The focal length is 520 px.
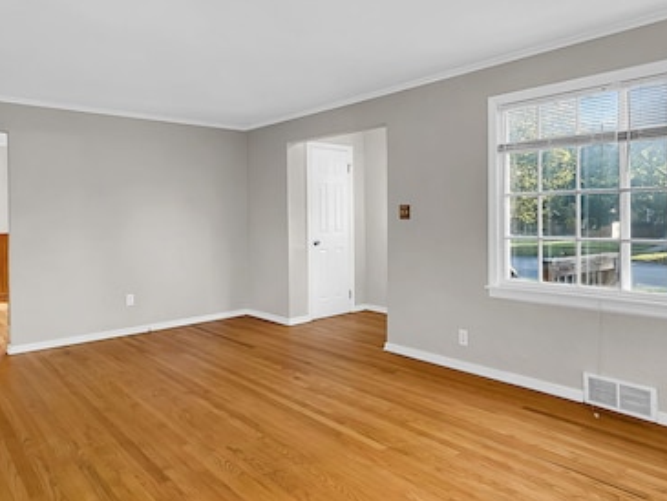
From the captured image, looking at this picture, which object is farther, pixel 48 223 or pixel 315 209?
pixel 315 209

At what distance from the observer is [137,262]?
5.71 m

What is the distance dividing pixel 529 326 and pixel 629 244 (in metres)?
0.90

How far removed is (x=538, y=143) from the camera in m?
3.72

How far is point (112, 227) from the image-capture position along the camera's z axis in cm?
549

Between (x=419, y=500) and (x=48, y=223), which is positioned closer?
(x=419, y=500)

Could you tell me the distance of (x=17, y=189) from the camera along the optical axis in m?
4.85

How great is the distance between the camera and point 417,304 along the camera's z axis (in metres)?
4.62

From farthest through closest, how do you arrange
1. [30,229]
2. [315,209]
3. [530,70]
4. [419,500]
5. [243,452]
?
1. [315,209]
2. [30,229]
3. [530,70]
4. [243,452]
5. [419,500]

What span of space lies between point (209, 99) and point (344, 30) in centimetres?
220

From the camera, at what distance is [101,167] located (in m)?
5.35

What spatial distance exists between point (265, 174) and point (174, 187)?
3.59 feet

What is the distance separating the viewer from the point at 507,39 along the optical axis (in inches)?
135

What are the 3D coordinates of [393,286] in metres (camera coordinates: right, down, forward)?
(0.56, 0.32, 4.82)

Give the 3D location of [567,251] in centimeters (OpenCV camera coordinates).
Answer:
(166, 0, 367)

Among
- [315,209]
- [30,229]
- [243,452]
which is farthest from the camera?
[315,209]

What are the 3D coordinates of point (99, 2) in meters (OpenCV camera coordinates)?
(-1.27, -1.34, 2.71)

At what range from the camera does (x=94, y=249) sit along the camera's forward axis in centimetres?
537

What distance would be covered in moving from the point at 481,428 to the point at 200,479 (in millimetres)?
1658

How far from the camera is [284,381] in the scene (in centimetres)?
413

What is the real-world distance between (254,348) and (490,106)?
308 centimetres

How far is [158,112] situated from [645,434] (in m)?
5.15

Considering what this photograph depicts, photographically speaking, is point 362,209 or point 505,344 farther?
point 362,209
